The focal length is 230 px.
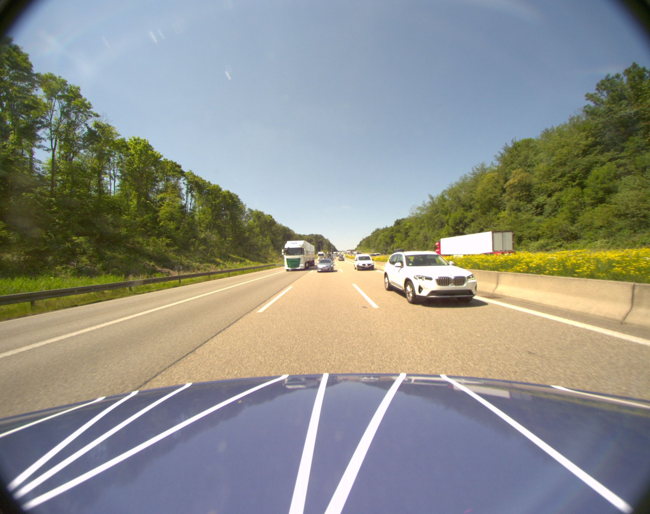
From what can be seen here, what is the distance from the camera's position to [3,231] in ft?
74.3

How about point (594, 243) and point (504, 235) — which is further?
point (594, 243)

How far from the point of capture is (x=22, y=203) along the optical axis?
24.0 meters

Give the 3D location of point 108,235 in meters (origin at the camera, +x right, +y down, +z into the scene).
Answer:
(-34.74, -3.83, 36.49)

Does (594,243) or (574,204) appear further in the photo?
(574,204)

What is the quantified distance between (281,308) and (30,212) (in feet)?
115

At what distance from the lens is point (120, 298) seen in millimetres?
11127

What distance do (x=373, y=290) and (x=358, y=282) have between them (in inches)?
124

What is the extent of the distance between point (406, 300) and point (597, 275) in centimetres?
480

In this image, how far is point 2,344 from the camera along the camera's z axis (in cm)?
516

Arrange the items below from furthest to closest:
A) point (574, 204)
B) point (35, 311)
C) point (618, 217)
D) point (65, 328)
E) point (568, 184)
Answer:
point (568, 184)
point (574, 204)
point (618, 217)
point (35, 311)
point (65, 328)

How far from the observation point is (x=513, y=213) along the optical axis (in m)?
44.0

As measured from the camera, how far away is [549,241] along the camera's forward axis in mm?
34715

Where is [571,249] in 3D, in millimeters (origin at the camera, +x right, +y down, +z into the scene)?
(34274, -1422, 31933)

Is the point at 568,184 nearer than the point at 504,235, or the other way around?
the point at 504,235

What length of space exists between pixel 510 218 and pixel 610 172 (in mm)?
15091

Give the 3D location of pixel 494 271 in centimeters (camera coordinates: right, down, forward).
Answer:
(674, 47, 915)

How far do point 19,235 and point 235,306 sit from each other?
3111 cm

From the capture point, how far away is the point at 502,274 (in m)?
8.27

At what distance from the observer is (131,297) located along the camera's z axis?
37.9 ft

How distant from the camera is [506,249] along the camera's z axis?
26315mm

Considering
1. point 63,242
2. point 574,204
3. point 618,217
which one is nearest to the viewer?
point 63,242

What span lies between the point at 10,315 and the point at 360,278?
1597 cm
